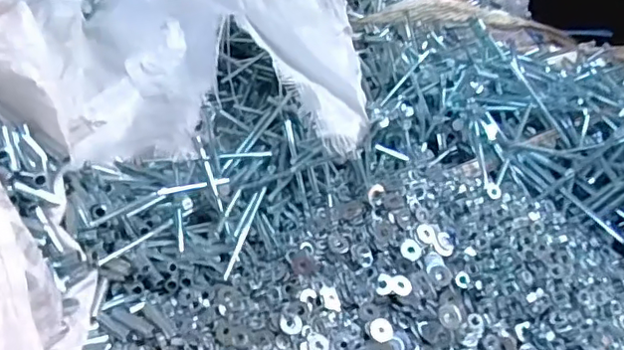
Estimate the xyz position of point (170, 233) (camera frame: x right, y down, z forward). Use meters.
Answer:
(-0.141, 0.058, 0.580)

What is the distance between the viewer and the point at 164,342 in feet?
1.701

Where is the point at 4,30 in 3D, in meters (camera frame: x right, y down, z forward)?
(-0.274, -0.129, 0.512)

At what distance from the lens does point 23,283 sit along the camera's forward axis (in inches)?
16.04

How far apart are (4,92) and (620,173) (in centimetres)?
60.3

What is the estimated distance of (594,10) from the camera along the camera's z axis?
1367mm

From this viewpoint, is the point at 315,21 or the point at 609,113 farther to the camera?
the point at 315,21

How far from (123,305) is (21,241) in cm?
12.6

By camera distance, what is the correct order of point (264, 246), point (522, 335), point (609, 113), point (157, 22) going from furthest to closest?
point (157, 22) > point (609, 113) > point (264, 246) > point (522, 335)

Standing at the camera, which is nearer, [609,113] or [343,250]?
[343,250]

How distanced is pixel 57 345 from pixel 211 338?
0.126 m

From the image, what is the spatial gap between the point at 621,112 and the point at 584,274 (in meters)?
0.190

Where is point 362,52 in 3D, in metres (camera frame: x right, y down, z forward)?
(0.075, -0.185, 0.878)

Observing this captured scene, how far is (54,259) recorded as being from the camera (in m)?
0.505

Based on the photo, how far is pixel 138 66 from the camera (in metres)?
0.710

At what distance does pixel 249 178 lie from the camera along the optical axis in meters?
0.612

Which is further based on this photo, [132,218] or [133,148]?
[133,148]

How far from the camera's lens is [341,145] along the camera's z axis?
0.593m

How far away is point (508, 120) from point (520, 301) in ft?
0.857

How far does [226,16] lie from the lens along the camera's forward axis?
0.726 metres

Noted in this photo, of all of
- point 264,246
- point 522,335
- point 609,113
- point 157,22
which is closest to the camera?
point 522,335

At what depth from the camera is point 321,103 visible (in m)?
0.626

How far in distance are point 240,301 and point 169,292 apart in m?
0.069
